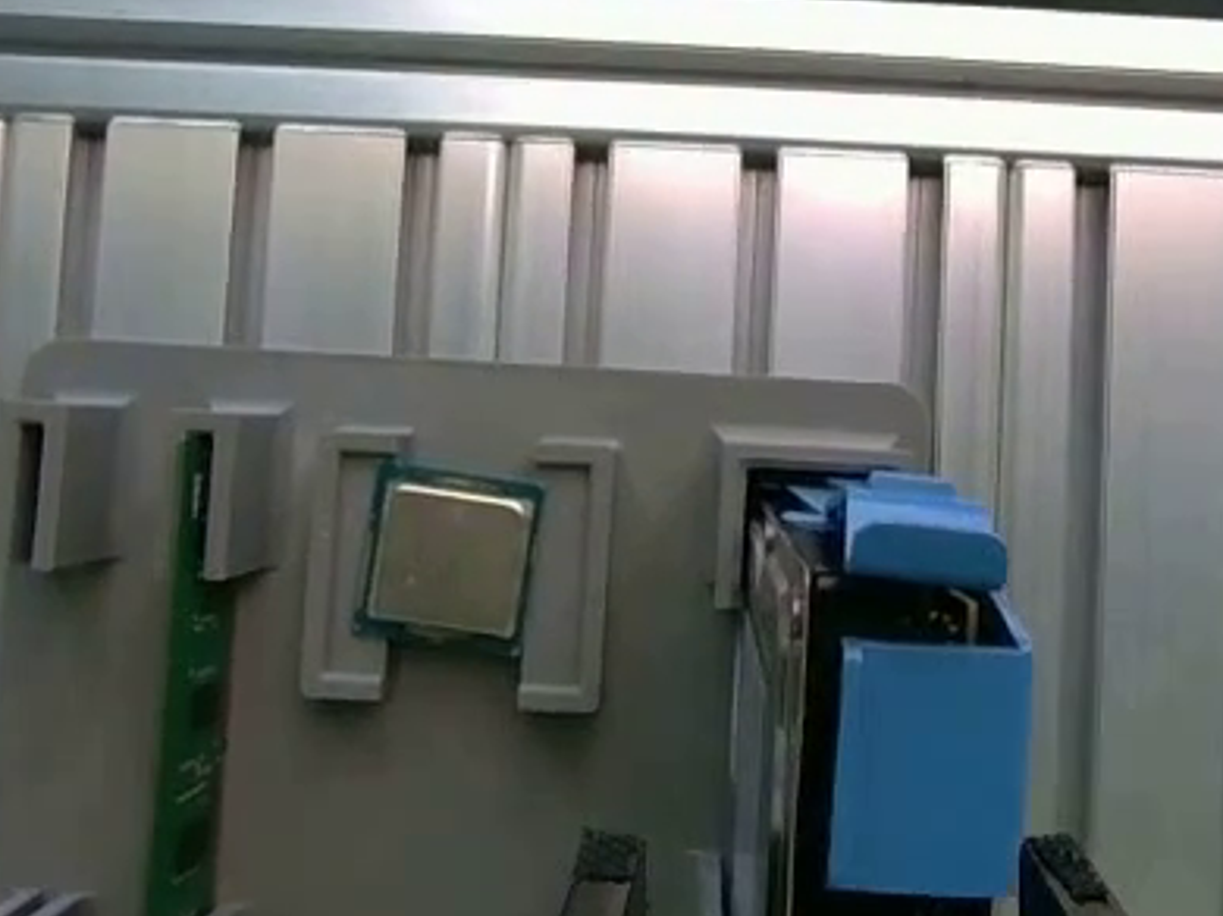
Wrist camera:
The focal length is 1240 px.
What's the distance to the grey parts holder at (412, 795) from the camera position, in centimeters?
About 27 centimeters.
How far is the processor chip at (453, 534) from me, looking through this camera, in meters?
Approximately 0.27 meters.
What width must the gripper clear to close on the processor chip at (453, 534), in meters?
Approximately 0.03 meters.
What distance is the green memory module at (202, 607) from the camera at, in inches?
Depth: 10 inches.
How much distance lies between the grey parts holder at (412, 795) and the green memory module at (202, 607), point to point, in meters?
It comes to 0.06 meters.
